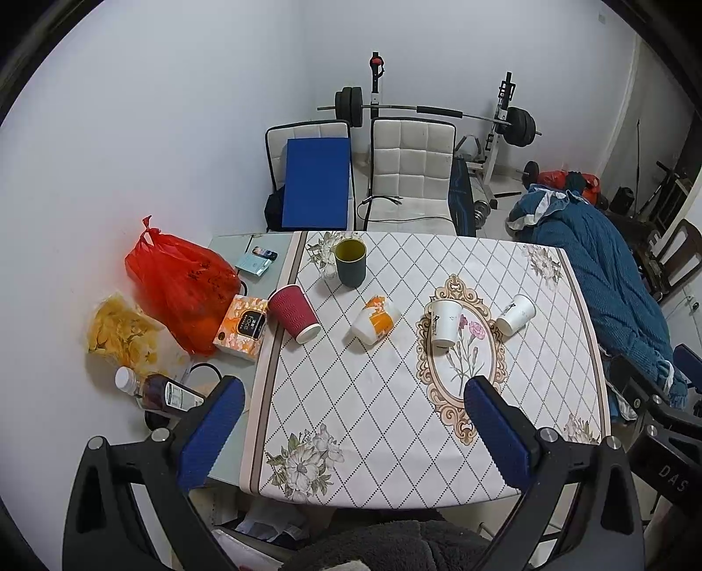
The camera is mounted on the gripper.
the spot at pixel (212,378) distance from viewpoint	0.54 metres
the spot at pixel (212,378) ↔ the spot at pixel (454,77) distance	2.34 metres
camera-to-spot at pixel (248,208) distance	1.02 metres
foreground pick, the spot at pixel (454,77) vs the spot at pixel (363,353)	the spot at pixel (363,353)
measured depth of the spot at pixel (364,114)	1.73 metres
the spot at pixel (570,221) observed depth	1.27 metres
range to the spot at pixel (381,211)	1.24 metres
